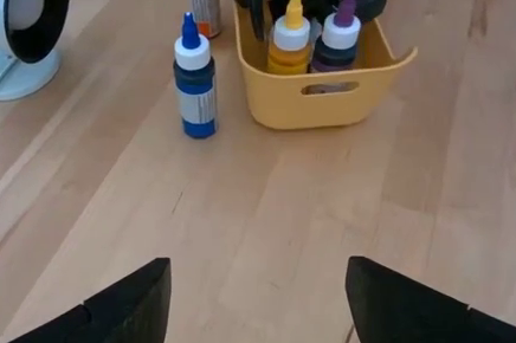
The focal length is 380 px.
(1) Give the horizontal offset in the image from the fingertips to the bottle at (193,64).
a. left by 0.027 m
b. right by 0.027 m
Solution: a
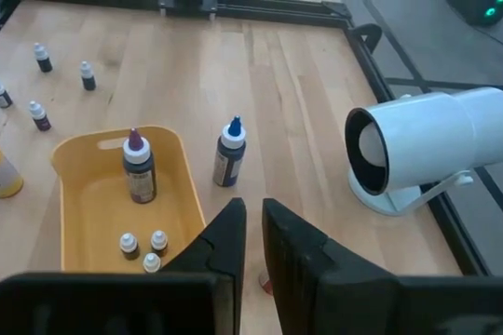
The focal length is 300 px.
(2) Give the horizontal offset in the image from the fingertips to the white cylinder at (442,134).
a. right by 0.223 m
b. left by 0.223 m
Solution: a
